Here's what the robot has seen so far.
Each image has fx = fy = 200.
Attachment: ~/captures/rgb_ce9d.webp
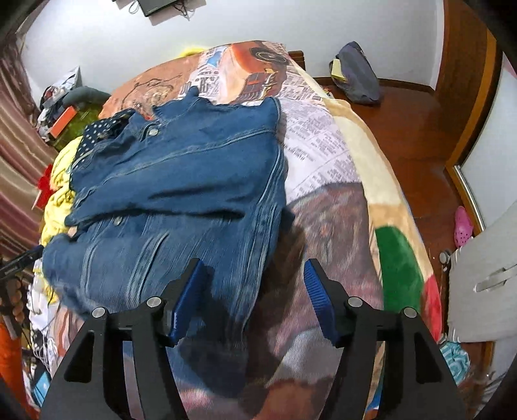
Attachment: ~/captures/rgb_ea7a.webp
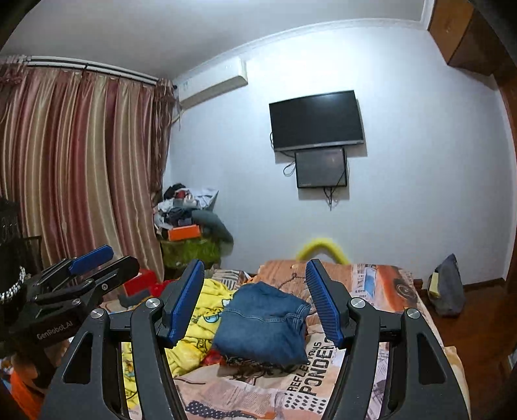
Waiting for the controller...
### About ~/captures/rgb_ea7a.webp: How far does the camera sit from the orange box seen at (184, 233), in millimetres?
1585 millimetres

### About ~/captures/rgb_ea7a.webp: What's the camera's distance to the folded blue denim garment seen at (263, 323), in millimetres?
468 millimetres

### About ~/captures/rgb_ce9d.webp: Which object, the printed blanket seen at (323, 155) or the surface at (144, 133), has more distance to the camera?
The surface at (144, 133)

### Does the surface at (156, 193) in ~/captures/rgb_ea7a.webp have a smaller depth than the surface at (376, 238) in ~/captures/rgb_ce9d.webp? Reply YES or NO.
NO

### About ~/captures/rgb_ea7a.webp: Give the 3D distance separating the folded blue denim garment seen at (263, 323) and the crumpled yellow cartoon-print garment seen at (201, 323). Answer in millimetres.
242 millimetres

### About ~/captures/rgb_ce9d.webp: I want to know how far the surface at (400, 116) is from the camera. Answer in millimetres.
957 millimetres

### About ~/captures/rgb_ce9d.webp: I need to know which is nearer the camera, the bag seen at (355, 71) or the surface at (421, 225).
The surface at (421, 225)

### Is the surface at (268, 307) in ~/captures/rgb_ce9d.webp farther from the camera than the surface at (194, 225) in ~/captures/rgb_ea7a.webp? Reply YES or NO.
NO

